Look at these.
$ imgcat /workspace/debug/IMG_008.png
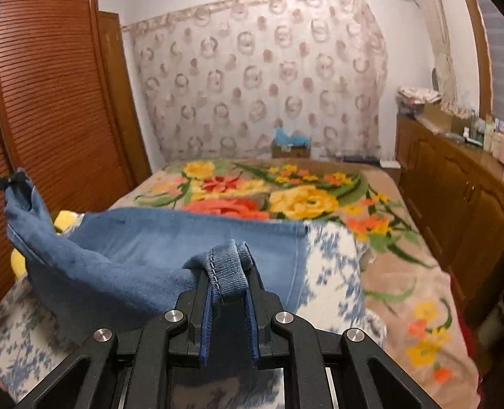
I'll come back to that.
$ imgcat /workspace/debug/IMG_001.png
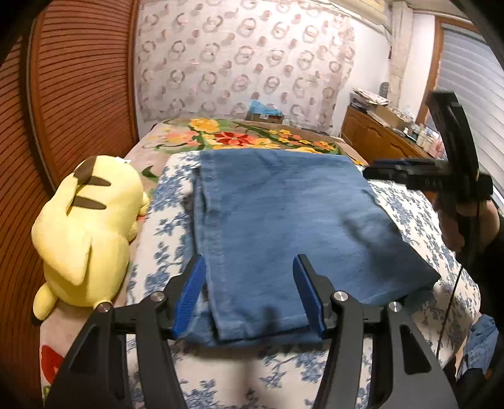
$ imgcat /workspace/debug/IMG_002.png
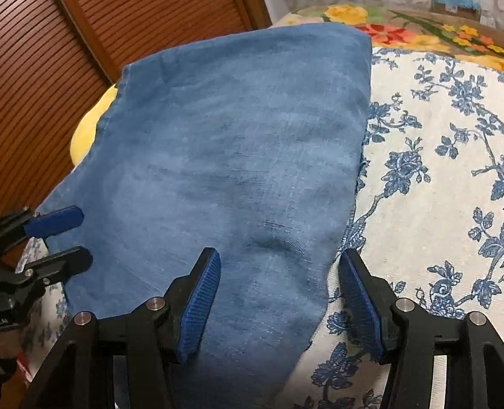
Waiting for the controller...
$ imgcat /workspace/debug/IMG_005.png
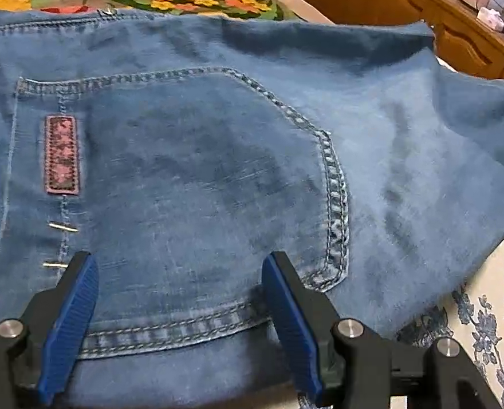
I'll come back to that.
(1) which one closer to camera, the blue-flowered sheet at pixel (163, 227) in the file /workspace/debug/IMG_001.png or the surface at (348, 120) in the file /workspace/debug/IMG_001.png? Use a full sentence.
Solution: Of the blue-flowered sheet at pixel (163, 227) in the file /workspace/debug/IMG_001.png and the surface at (348, 120) in the file /workspace/debug/IMG_001.png, the one in front from the camera's view is the blue-flowered sheet at pixel (163, 227) in the file /workspace/debug/IMG_001.png.
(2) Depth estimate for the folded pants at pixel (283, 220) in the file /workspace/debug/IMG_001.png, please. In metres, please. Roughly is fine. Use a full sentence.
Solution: In camera coordinates, the folded pants at pixel (283, 220) in the file /workspace/debug/IMG_001.png has a depth of 0.2 m.
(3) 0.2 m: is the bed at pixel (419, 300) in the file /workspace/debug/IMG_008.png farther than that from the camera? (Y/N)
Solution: Y.
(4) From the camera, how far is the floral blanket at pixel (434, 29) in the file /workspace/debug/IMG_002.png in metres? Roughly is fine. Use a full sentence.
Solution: The camera sees the floral blanket at pixel (434, 29) in the file /workspace/debug/IMG_002.png at a depth of 0.6 m.
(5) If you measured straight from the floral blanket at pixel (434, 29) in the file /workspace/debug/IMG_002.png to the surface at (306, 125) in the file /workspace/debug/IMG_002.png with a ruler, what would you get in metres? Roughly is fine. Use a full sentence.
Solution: A string stretched from the floral blanket at pixel (434, 29) in the file /workspace/debug/IMG_002.png to the surface at (306, 125) in the file /workspace/debug/IMG_002.png would measure 1.0 m.
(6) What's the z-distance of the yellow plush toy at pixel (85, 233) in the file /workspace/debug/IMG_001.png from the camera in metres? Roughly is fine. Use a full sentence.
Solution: By my estimate, the yellow plush toy at pixel (85, 233) in the file /workspace/debug/IMG_001.png is 0.3 m from the camera.
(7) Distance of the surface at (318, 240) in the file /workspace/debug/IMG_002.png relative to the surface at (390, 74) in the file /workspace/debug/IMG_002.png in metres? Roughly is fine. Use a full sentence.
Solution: The straight-line distance between the surface at (390, 74) in the file /workspace/debug/IMG_002.png and the surface at (318, 240) in the file /workspace/debug/IMG_002.png is 0.2 m.
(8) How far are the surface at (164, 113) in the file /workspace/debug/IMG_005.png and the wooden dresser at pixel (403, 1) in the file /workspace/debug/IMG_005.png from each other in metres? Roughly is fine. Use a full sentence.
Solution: Measured point to point, the surface at (164, 113) in the file /workspace/debug/IMG_005.png and the wooden dresser at pixel (403, 1) in the file /workspace/debug/IMG_005.png are 1.5 m apart.
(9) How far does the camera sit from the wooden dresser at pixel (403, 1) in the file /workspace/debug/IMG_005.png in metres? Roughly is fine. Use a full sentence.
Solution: By my estimate, the wooden dresser at pixel (403, 1) in the file /workspace/debug/IMG_005.png is 1.3 m from the camera.
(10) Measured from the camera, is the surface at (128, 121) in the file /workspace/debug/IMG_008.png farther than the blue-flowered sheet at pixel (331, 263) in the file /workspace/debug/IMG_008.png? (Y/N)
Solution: Y.
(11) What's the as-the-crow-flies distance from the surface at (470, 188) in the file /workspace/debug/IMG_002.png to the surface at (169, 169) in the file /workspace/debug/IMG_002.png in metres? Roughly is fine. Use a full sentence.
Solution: From the surface at (470, 188) in the file /workspace/debug/IMG_002.png to the surface at (169, 169) in the file /workspace/debug/IMG_002.png it is 0.2 m.
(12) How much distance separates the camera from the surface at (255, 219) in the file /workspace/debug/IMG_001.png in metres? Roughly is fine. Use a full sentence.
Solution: Relative to the camera, the surface at (255, 219) in the file /workspace/debug/IMG_001.png sits at a depth of 0.2 m.
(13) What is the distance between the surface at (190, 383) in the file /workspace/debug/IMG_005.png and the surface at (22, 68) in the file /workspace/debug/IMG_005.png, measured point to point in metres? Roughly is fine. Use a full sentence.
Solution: The distance separating the surface at (190, 383) in the file /workspace/debug/IMG_005.png and the surface at (22, 68) in the file /workspace/debug/IMG_005.png is roughly 0.2 m.
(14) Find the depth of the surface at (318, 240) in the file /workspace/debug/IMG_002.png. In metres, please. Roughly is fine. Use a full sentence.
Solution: The camera is separated from the surface at (318, 240) in the file /workspace/debug/IMG_002.png by 0.1 m.
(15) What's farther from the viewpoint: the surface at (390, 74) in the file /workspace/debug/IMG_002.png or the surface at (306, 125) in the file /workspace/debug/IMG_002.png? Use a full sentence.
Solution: Seen from the camera, of the surface at (390, 74) in the file /workspace/debug/IMG_002.png and the surface at (306, 125) in the file /workspace/debug/IMG_002.png the further one is the surface at (390, 74) in the file /workspace/debug/IMG_002.png.
